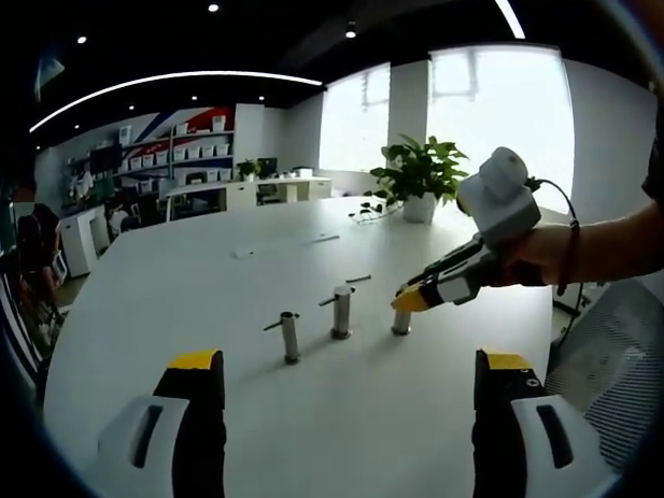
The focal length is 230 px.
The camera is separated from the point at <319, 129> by 4.248 m.
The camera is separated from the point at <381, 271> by 0.444 m.
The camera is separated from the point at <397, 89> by 2.494 m.
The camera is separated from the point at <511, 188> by 0.135 m.
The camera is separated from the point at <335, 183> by 4.112 m.
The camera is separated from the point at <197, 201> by 4.119 m.
